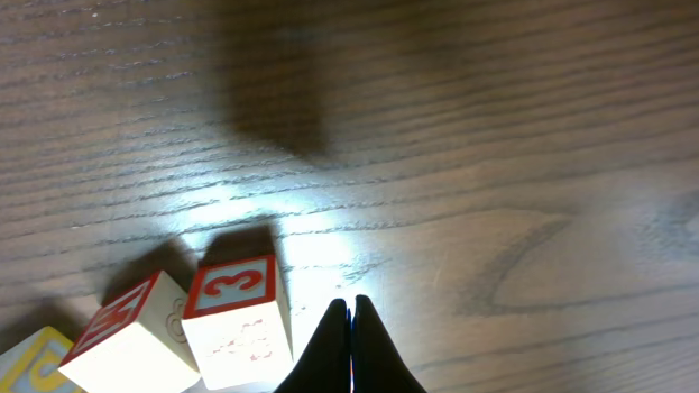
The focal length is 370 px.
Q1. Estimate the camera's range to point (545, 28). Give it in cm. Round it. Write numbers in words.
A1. Thirteen centimetres.

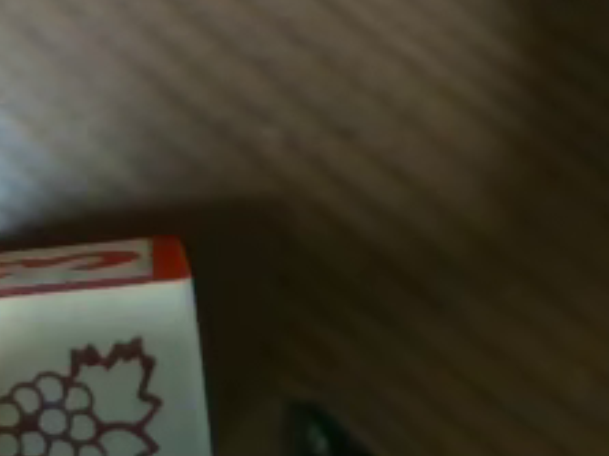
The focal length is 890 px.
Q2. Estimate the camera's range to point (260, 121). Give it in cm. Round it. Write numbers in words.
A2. Eleven centimetres.

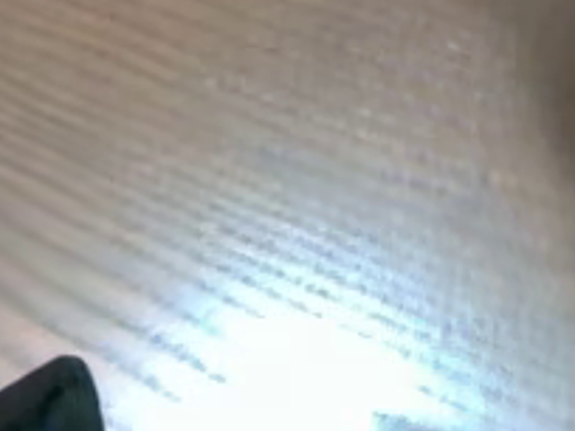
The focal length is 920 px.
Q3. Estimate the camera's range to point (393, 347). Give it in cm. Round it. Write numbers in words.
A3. Twenty centimetres.

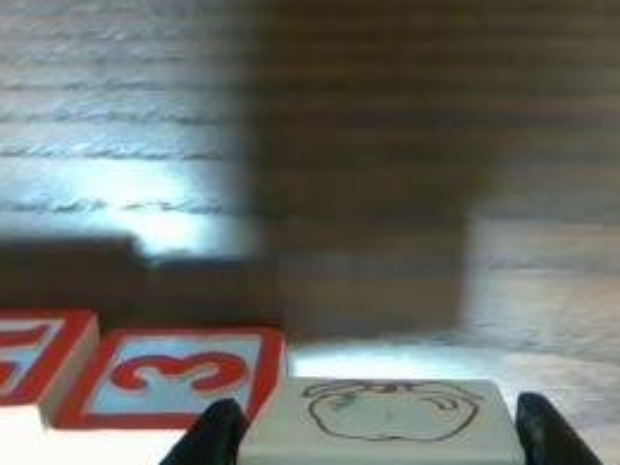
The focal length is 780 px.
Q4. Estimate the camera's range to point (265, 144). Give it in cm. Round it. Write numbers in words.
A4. Twelve centimetres.

